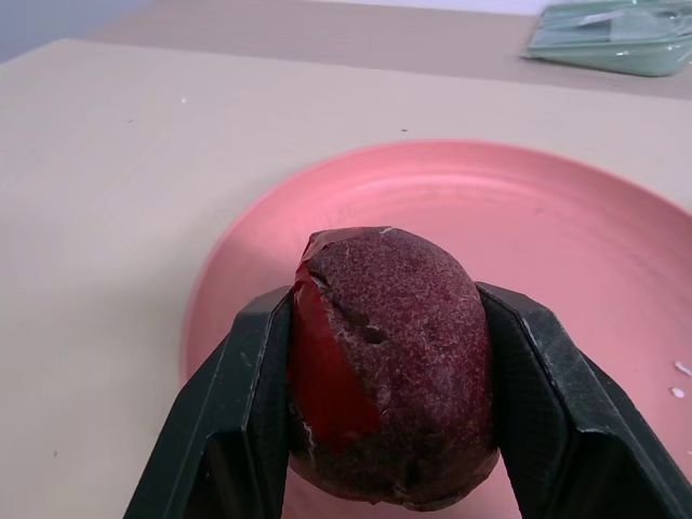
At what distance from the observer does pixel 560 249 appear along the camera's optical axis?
17.8 centimetres

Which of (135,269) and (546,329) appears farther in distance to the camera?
(135,269)

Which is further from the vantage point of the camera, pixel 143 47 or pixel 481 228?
pixel 143 47

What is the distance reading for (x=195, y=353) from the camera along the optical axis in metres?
0.126

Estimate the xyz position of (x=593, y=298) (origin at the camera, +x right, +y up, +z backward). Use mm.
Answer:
(93, -14, -159)

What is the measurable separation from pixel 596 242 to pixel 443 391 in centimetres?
14.3

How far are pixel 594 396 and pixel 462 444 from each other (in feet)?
0.072

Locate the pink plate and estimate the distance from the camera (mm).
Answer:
(541, 239), 182 mm

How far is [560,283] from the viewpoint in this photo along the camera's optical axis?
0.541 feet

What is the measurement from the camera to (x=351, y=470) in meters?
0.072

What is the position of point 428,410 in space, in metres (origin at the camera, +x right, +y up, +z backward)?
(0.013, -0.024, -0.069)

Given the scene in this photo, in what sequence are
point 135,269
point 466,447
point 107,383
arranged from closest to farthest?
point 466,447 < point 107,383 < point 135,269

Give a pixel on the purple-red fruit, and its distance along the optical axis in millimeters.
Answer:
(389, 362), 72 millimeters

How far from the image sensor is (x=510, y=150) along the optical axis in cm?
19.6

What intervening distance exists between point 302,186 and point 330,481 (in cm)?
13.3

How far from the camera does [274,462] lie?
0.069m

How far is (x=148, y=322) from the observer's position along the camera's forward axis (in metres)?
0.155

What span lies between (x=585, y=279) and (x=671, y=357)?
0.129 ft

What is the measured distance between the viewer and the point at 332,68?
1.113 feet
